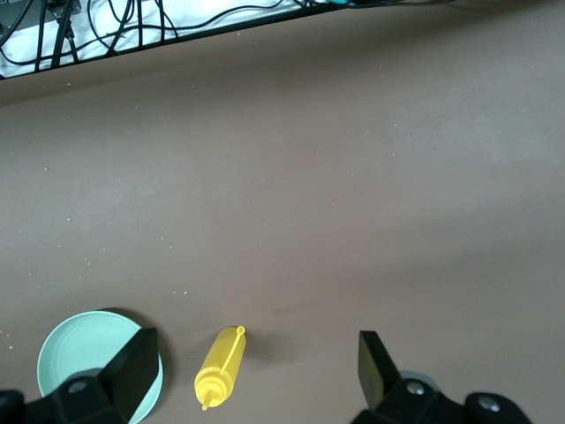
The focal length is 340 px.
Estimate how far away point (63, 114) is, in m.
0.54
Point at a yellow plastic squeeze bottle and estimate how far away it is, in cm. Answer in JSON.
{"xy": [214, 380], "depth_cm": 40.6}
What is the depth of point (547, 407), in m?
0.55
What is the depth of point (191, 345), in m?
0.56
